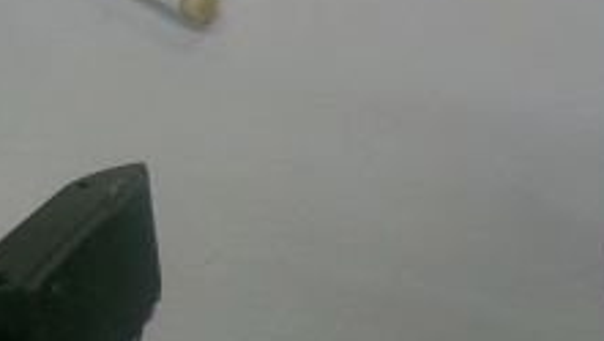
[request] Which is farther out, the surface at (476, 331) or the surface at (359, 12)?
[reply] surface at (359, 12)
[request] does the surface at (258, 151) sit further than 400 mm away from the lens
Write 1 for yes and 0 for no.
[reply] 0
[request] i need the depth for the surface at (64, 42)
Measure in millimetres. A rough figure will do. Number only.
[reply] 208
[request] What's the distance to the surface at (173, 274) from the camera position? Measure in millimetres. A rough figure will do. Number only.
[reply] 155
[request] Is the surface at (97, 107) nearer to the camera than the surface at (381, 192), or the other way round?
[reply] surface at (381, 192)
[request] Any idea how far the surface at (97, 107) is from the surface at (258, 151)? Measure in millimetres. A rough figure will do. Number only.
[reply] 55
